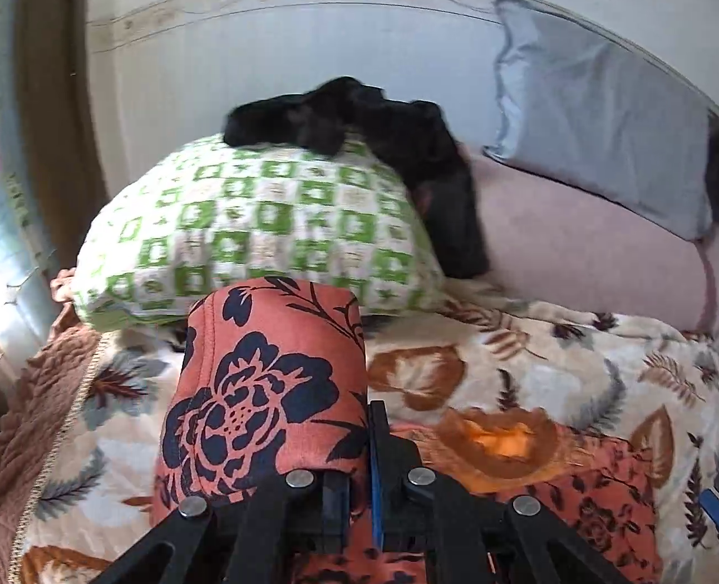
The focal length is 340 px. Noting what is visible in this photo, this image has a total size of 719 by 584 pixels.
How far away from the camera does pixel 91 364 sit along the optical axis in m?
0.345

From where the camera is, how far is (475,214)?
1.665 feet

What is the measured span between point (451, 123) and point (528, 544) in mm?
773

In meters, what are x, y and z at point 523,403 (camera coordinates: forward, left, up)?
(0.369, -0.204, -0.133)

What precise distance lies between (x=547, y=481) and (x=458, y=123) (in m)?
0.690

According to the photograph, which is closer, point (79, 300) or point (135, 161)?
point (79, 300)

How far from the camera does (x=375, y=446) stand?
90mm

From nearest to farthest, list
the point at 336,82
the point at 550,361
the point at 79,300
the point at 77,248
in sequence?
the point at 79,300 < the point at 550,361 < the point at 336,82 < the point at 77,248

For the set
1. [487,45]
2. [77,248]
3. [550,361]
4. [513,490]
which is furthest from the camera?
[77,248]

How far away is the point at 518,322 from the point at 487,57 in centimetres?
55.7

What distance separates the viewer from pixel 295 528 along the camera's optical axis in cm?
6.1

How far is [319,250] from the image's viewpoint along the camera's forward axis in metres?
0.384

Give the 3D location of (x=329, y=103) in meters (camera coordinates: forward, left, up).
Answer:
(0.456, 0.044, 0.285)

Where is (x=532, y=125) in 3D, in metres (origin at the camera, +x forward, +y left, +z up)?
(0.522, -0.319, 0.315)

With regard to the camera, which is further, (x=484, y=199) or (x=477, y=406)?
(x=484, y=199)

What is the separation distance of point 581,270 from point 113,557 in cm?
75.3

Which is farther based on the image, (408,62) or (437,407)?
(408,62)

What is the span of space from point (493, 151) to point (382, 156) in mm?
259

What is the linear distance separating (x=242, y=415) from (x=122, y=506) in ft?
0.910

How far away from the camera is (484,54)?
0.563m

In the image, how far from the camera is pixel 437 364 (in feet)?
1.301

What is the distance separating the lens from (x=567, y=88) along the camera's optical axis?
1.555 feet

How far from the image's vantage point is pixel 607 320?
0.496 m
